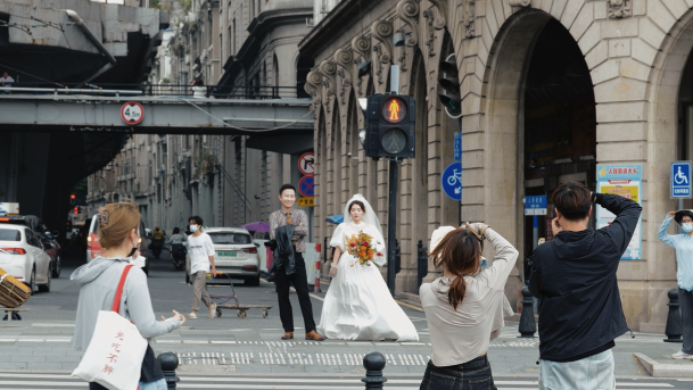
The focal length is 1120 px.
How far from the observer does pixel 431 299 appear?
5.69 meters

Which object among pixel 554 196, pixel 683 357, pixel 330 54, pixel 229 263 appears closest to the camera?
pixel 554 196

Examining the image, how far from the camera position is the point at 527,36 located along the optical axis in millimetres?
21484

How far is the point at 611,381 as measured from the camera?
5.69m

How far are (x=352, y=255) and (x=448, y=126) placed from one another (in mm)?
11991

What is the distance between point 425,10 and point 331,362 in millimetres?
14501

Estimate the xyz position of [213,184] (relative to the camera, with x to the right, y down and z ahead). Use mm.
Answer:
(-9335, -719, 78445)

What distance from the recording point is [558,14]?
1939cm

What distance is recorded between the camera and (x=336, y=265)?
14.3 m

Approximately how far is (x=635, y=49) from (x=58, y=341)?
32.9ft

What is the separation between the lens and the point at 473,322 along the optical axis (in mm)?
5625

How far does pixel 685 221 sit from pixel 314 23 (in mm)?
33543

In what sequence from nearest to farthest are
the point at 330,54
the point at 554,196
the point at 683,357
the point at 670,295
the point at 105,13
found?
the point at 554,196, the point at 683,357, the point at 670,295, the point at 330,54, the point at 105,13

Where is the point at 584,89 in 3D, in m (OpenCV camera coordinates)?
(4.97, -2.21, 23.32)

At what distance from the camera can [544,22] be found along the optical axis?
21.0 m

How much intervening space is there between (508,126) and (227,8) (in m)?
53.9

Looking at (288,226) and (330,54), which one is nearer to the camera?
(288,226)

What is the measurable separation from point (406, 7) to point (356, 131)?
942cm

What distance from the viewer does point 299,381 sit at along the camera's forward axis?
11612 millimetres

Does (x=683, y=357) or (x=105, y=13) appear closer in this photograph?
(x=683, y=357)

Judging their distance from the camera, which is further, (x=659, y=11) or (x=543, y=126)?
(x=543, y=126)

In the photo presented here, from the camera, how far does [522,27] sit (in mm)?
21172

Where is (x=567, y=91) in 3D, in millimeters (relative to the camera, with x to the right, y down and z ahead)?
(4737, -2222, 23934)
